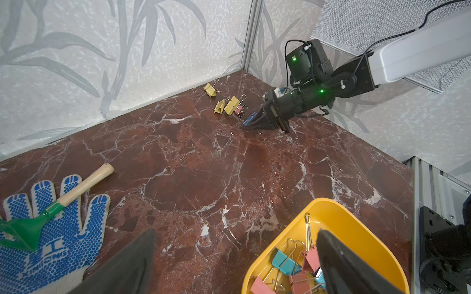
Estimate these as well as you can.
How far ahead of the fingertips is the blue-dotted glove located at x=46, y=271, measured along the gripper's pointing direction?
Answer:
Roughly 6.8 centimeters.
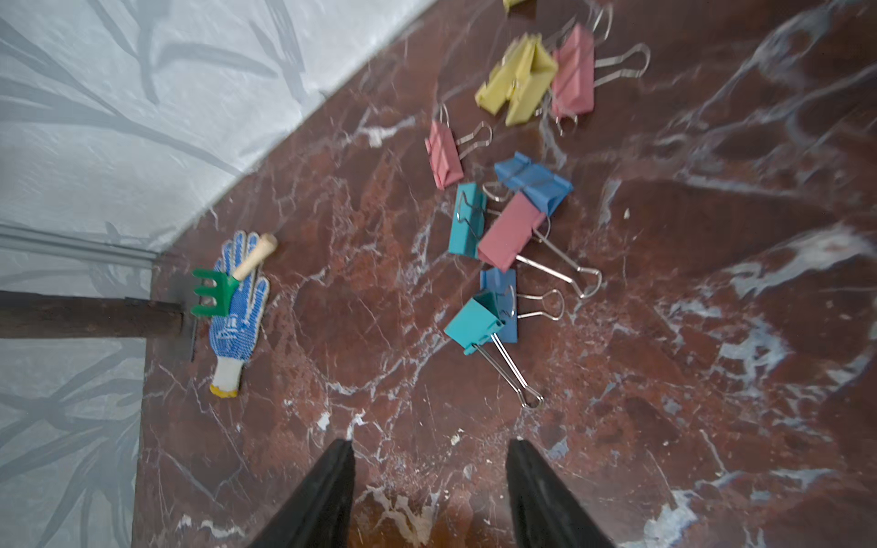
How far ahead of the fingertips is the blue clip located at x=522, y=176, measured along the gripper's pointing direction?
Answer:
Roughly 16.7 centimeters.
